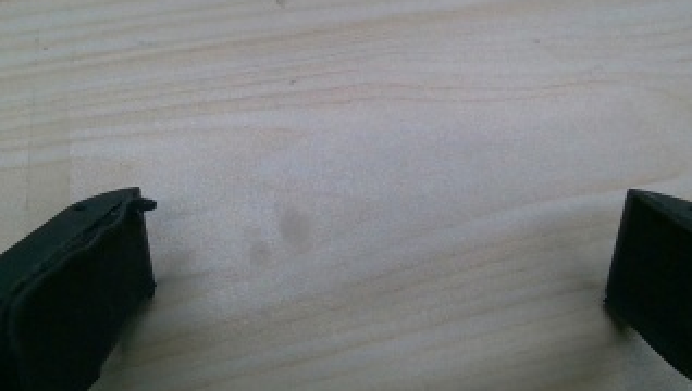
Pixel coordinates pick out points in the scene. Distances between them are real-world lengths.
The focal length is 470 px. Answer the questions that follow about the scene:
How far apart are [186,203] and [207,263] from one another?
0.015m

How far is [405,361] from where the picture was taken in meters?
0.090

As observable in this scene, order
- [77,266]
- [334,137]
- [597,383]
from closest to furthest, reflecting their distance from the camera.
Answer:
[77,266] → [597,383] → [334,137]

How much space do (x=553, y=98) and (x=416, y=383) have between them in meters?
0.076

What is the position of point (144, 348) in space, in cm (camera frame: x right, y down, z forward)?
(-3.9, 2.9, 9.0)

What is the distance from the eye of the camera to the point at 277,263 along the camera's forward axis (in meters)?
0.098

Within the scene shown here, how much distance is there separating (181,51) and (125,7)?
2.5 centimetres

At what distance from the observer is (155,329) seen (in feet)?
0.302

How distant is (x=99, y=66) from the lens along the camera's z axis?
120 millimetres

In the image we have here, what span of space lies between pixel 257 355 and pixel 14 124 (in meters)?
0.082

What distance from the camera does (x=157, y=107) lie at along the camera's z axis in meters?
0.114

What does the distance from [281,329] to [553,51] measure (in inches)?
3.84

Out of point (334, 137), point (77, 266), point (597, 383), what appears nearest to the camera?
point (77, 266)

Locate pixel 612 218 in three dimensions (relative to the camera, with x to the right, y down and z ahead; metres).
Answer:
(0.058, 0.005, 0.103)

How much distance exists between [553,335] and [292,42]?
0.092 m

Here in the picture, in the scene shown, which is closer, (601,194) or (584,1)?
(601,194)

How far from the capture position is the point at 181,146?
0.109 meters

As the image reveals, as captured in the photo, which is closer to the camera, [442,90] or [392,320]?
[392,320]

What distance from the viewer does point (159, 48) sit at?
0.122 metres

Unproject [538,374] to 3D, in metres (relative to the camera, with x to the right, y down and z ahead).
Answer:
(0.036, 0.034, 0.089)

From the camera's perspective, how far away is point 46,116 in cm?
11.3

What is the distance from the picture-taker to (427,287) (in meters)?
0.096

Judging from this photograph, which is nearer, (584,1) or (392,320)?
(392,320)
